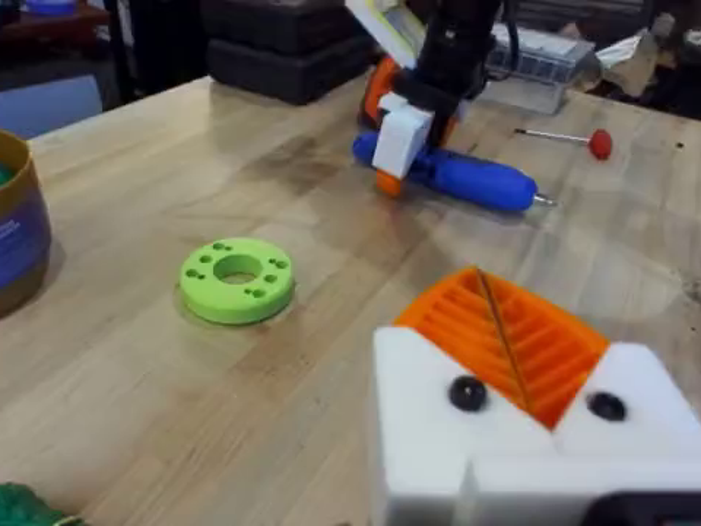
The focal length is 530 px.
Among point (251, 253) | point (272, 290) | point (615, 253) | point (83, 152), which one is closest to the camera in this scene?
point (272, 290)

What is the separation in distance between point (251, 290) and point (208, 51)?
1.666 ft

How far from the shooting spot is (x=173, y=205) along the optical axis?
52.2 cm

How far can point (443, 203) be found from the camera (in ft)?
1.857

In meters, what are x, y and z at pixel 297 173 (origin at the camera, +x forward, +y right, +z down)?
(0.594, -0.059, -0.100)

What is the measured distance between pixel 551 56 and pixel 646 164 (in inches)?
7.96

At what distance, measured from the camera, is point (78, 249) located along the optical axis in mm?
455

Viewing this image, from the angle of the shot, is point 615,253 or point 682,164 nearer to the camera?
point 615,253

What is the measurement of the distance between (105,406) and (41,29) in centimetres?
135.7

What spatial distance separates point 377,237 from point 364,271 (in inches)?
2.16

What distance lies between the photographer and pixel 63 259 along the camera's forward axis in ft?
1.453

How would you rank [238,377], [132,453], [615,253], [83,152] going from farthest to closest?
[83,152] → [615,253] → [238,377] → [132,453]

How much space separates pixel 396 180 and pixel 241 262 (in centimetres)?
18.5

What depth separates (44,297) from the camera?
404 millimetres

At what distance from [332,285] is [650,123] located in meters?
0.630

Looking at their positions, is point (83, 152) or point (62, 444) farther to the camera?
point (83, 152)

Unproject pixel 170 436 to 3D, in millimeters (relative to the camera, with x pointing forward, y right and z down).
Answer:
(319, -109, 104)

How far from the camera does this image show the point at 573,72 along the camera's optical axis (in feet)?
2.521

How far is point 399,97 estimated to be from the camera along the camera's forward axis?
0.523m

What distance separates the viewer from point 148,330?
15.17 inches

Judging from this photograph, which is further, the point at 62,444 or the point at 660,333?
the point at 660,333

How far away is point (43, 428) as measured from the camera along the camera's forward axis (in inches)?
12.43

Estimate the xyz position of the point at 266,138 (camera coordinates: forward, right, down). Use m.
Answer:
(0.660, -0.104, -0.155)
